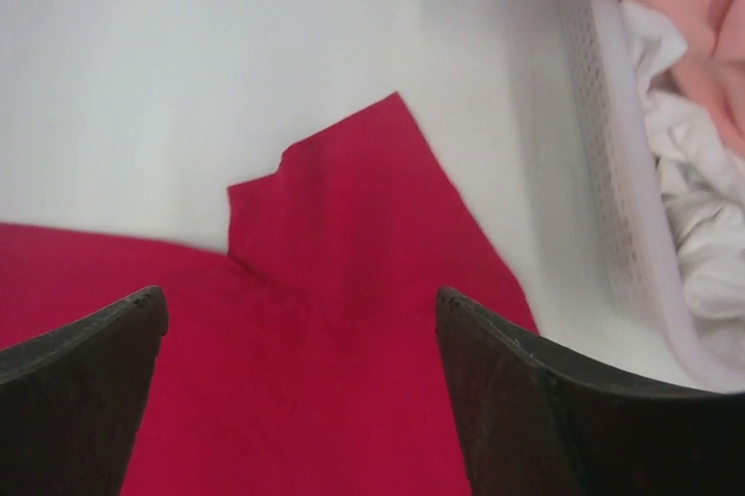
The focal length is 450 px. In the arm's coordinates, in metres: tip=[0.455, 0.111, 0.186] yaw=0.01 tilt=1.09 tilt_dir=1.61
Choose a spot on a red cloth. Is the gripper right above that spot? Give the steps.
Red cloth: at (298, 403)
Going straight down, the gripper lands at: (322, 320)
Offset right in the image ≈ -0.017 m
Offset up in the image ≈ -0.056 m
Image right, in the arm's axes = (cos(yaw), sin(yaw)) = (cos(0.01), sin(0.01)) = (1.000, 0.010)
Image up, in the arm's axes = (-sin(yaw), cos(yaw)) = (-0.010, 1.000)
Move = offset right * image right + offset up * image up = -0.017 * (1.000, 0.010) + (-0.056) * (-0.010, 1.000) = (-0.016, -0.056) m
New position = tip + move = (0.455, 0.111) + (-0.016, -0.056) = (0.439, 0.055) m
Length of the move = sqrt((-0.016)^2 + (-0.056)^2) = 0.058 m
Lined up (within 0.02 m)? 0.058 >= 0.02, so no
